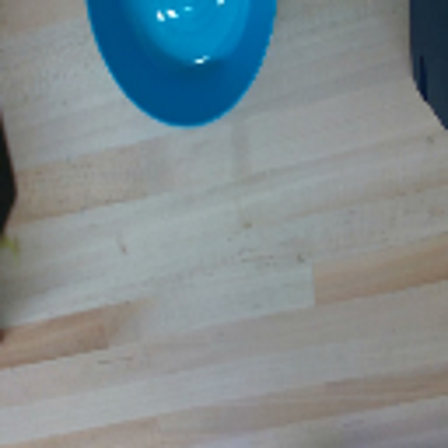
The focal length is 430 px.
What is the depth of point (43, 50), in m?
0.314
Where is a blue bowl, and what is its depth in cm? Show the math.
Location: (183, 57)
Edge pixels: (106, 63), (260, 63)
Size in pixels = 260 - 106 = 154 px
True size: about 10.5 cm
Distance from the camera = focal length * true size / size in pixels = 430 * 10.5 / 154 = 29.3 cm
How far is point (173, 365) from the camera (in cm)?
42.4
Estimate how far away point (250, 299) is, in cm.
39.6
